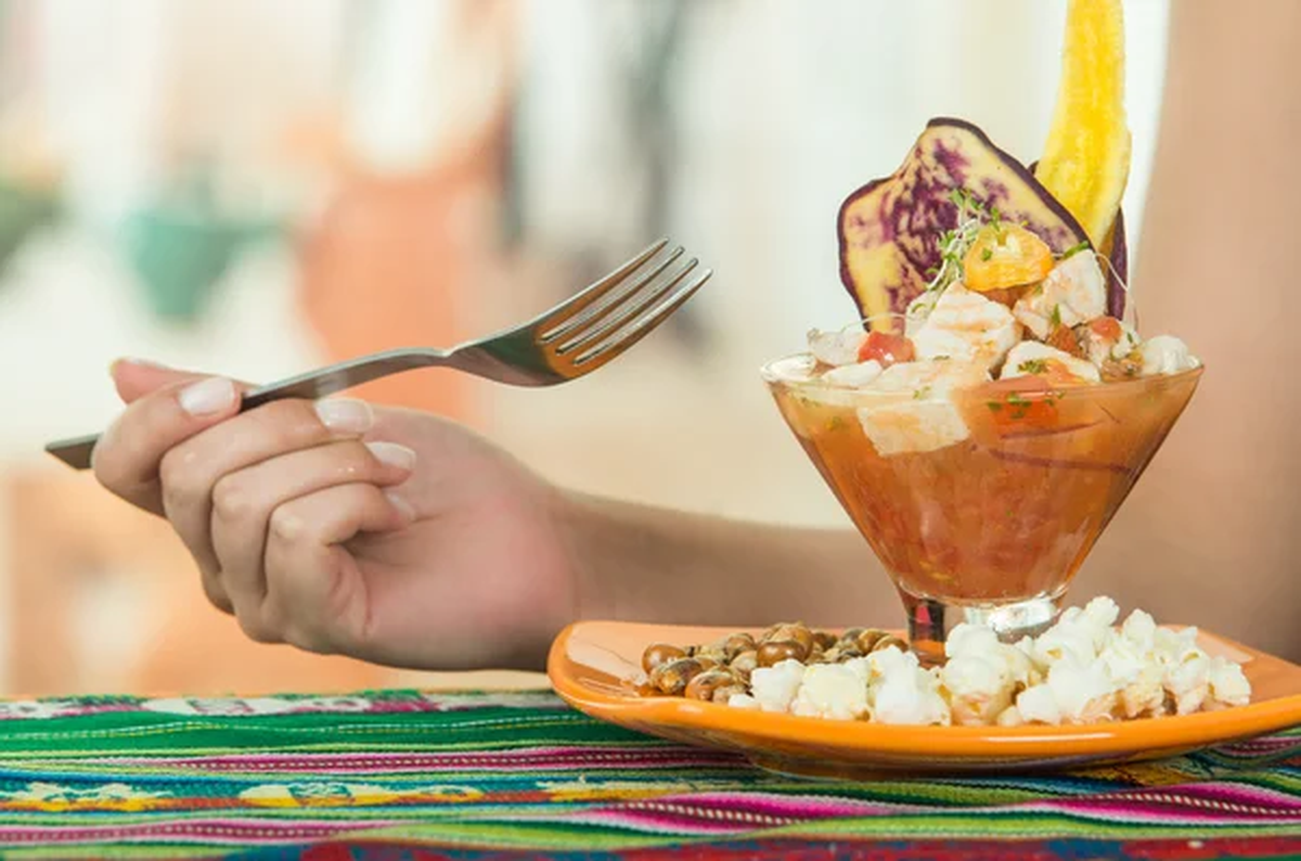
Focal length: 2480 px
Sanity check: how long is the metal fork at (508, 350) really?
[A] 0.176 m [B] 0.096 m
A
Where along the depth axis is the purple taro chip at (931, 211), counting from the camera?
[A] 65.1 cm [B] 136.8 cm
A
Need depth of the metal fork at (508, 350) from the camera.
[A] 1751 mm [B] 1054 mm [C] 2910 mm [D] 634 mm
D
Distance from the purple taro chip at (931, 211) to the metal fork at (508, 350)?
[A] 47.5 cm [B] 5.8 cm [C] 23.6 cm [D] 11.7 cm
D
